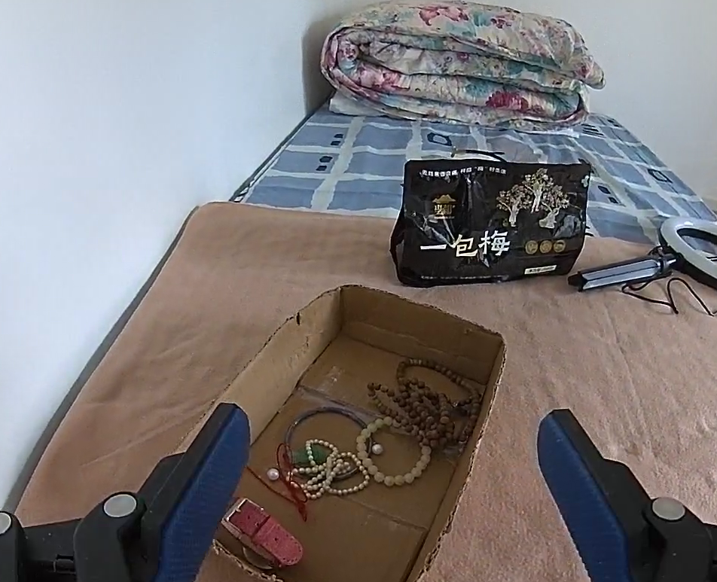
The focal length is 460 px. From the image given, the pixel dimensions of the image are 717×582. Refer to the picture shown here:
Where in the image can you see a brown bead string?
(425, 400)

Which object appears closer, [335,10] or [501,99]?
[501,99]

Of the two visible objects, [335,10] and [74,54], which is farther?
[335,10]

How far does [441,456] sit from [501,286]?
0.266m

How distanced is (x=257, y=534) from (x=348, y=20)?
3.657ft

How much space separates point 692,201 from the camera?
869 mm

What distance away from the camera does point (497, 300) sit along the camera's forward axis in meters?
0.520

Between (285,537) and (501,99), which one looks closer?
(285,537)

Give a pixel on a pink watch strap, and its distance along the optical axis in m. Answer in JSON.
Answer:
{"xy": [263, 528], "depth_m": 0.240}

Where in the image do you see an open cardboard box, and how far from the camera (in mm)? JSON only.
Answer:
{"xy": [267, 359], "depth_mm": 364}

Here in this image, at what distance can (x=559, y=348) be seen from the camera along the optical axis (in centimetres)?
45.4

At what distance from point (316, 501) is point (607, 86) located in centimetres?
172.1

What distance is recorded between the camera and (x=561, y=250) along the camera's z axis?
0.536m

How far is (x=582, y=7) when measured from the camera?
1277 mm

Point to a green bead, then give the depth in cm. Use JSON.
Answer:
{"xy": [324, 468], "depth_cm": 33.2}

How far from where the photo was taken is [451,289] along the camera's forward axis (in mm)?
537

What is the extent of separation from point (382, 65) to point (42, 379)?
3.395ft

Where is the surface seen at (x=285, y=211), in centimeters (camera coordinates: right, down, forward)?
(-10.6, -11.6, 66.5)

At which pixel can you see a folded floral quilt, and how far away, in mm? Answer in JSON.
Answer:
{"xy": [456, 69], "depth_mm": 1074}

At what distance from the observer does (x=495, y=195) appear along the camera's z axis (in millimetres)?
500

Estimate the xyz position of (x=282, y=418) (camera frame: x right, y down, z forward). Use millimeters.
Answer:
(-65, 107, 378)

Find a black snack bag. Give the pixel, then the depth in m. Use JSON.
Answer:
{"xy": [489, 235], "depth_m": 0.520}

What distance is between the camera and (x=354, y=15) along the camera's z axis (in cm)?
101.5
